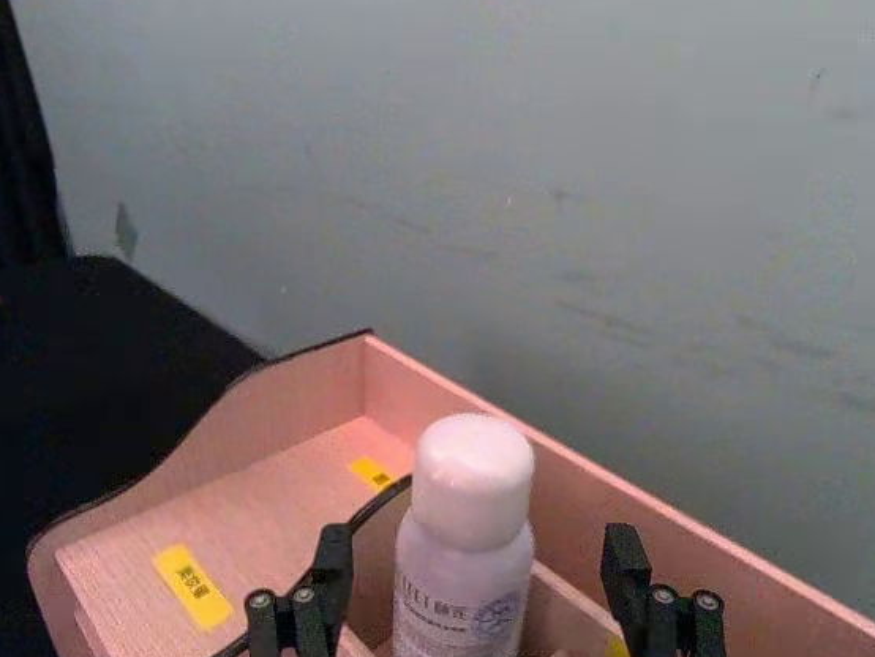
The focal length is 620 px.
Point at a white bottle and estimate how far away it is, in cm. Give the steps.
Location: (465, 539)
Edges: (396, 543), (532, 549)
Span in the image = √((532 - 396)² + (549 - 543)²) = 136 px
Physical span ≈ 4.2 cm
Distance from the camera = focal length · physical span / span in the image = 620 · 4.2 / 136 = 19.1 cm
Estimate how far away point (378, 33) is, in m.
0.379
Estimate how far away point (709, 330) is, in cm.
29.7
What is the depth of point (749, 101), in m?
0.253
